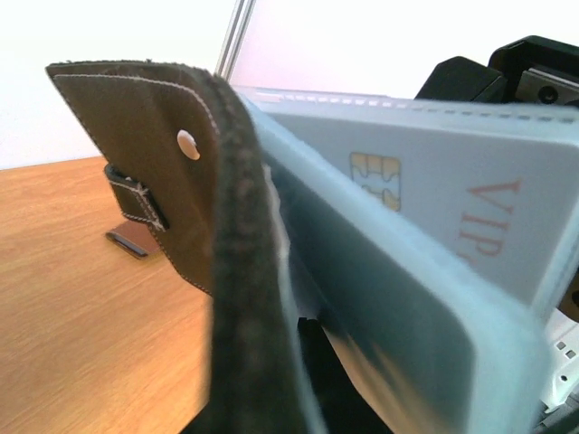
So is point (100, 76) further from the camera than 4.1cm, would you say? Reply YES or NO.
YES
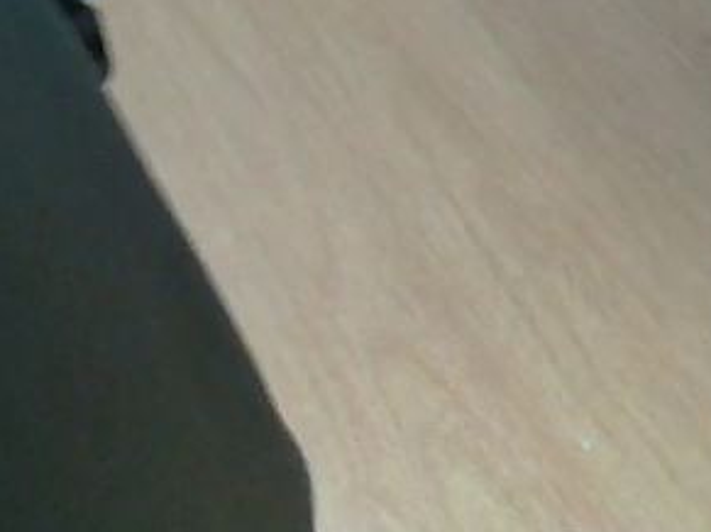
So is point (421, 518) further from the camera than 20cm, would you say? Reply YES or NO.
YES
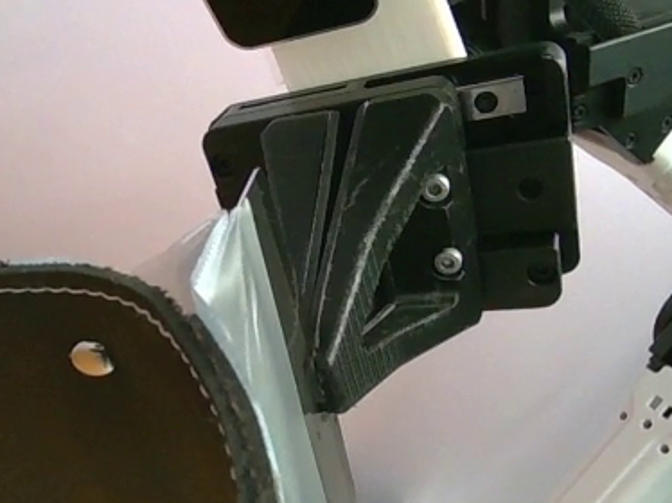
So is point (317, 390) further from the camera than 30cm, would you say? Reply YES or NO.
NO
